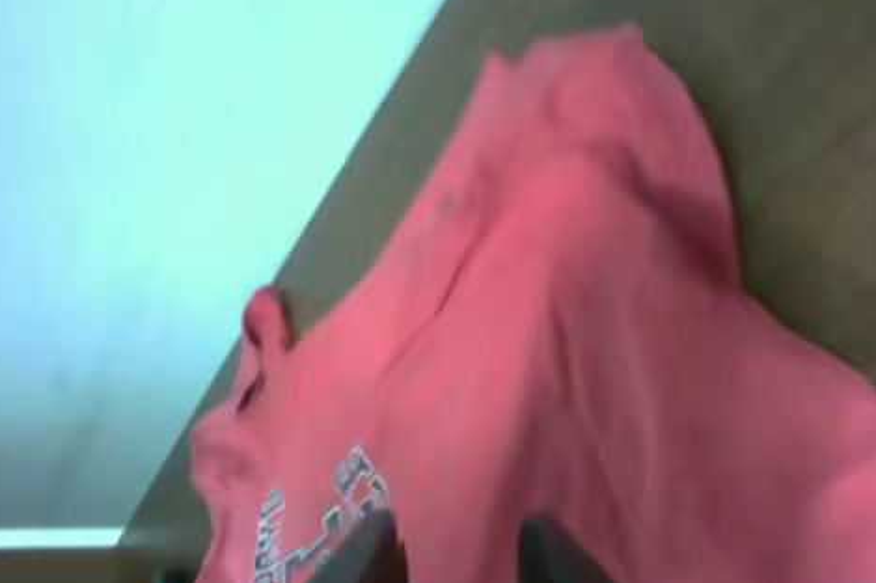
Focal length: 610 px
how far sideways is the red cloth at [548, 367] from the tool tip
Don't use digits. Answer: Four centimetres right
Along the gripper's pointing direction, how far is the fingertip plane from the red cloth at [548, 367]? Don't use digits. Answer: Nineteen centimetres
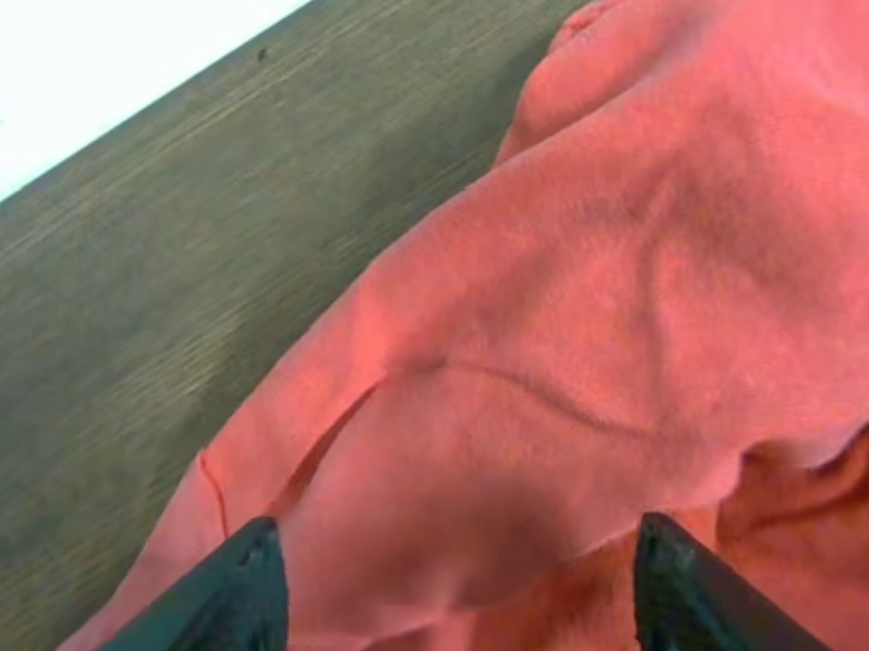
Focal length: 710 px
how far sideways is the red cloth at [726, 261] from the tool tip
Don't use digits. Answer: Four centimetres right
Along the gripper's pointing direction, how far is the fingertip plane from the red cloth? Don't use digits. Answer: Four centimetres
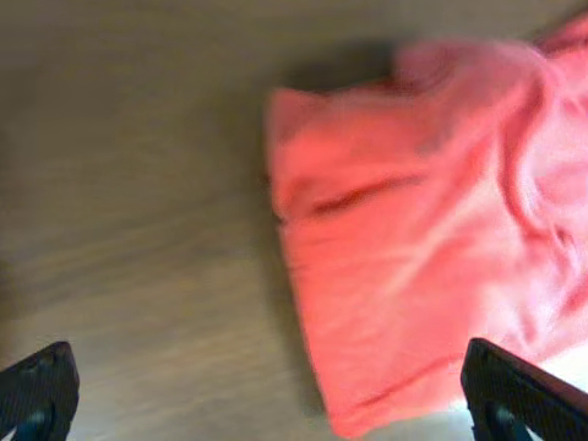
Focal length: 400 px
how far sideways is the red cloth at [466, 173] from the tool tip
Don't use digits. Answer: Thirteen centimetres right
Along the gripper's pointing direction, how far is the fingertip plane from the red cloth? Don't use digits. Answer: Nineteen centimetres
